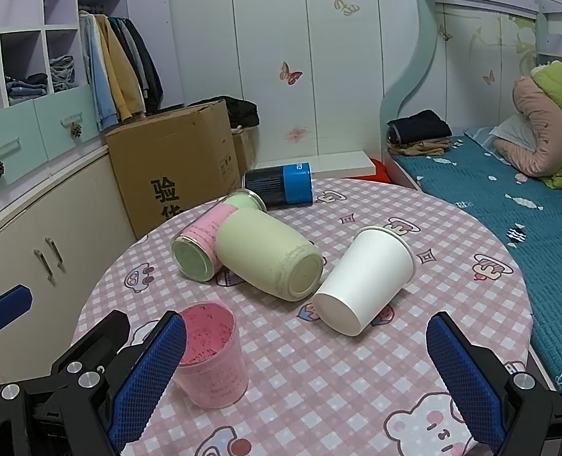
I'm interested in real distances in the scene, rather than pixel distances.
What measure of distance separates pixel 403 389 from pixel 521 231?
0.895 metres

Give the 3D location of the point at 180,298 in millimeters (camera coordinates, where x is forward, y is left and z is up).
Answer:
(362, 121, -83)

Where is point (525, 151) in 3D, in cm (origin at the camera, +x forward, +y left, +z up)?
(113.9, -113.6, 36.5)

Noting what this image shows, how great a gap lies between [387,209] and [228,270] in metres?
0.256

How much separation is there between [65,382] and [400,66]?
73.87 inches

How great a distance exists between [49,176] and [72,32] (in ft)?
2.183

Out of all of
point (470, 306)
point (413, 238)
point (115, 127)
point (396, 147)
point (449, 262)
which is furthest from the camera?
point (396, 147)

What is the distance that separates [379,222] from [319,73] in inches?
55.78

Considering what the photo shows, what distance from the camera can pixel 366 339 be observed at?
10.51 inches

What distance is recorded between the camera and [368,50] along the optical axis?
59.05 inches

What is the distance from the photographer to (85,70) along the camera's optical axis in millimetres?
1071

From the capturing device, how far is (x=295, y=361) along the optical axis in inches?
10.26

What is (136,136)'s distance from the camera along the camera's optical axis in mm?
1068

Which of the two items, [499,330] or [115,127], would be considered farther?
[115,127]

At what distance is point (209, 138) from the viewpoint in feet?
3.573

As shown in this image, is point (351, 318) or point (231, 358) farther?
point (351, 318)

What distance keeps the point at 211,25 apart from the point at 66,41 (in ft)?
2.621

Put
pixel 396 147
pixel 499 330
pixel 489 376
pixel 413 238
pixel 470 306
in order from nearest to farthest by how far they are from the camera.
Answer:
1. pixel 489 376
2. pixel 499 330
3. pixel 470 306
4. pixel 413 238
5. pixel 396 147

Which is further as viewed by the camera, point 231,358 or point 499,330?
point 499,330

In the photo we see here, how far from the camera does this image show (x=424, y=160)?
1396mm

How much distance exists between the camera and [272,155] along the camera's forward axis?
1.823 metres

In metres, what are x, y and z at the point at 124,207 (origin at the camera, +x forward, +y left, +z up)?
(1.236, 0.665, 0.086)

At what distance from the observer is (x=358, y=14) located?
1399mm
